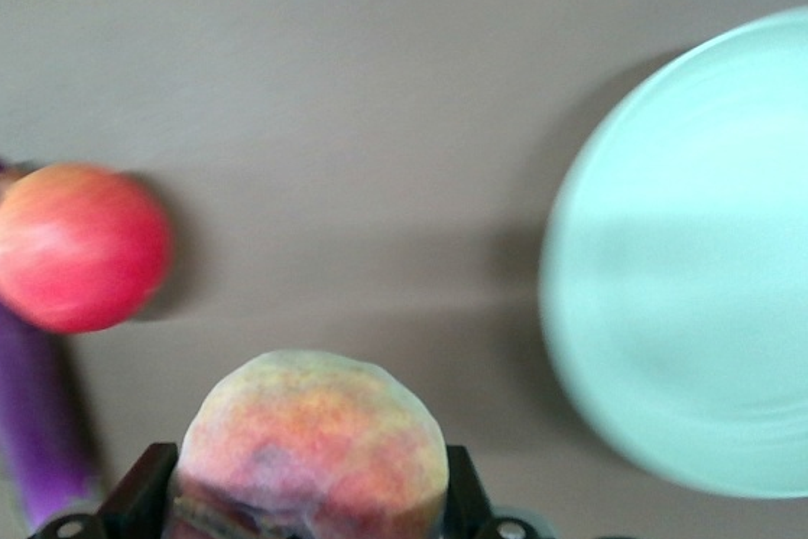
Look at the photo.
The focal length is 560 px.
1. Judging by the image, how wide do you think the fruit near 74,244 is? Round it.
Just about 7 cm.
2. Estimate depth: the peach near 308,444. Round it.
Roughly 13 cm.
3. Guess how far the pale green round plate near 674,256 is from the lens. Round it.
I'd say 28 cm.
